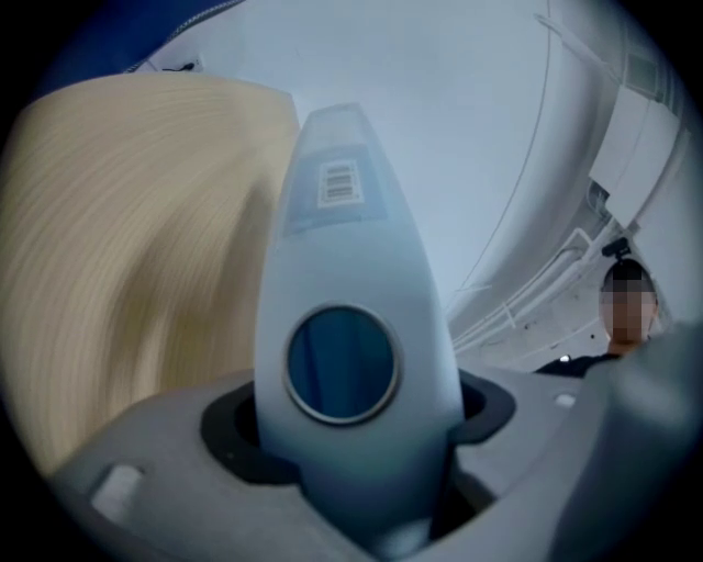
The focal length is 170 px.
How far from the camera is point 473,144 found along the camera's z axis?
0.682 metres

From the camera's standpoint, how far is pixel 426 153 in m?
0.736

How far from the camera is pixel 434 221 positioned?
1.128 metres

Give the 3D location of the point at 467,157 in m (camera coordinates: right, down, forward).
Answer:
(0.680, -0.743, 0.751)

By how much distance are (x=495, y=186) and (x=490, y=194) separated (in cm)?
8.0

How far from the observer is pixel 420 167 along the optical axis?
2.627 feet

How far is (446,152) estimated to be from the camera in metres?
0.729

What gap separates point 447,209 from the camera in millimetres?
1052

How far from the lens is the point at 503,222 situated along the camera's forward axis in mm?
1192

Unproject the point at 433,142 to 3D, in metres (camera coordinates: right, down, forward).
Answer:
(0.420, -0.740, 0.686)

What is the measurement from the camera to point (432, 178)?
2.825 feet

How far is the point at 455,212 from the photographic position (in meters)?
1.080

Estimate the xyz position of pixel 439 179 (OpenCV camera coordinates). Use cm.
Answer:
(52.6, -62.4, 86.9)

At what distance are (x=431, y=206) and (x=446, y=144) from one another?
41.4cm

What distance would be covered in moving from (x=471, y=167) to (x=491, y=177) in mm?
222

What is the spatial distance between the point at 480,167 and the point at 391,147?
2.100 feet
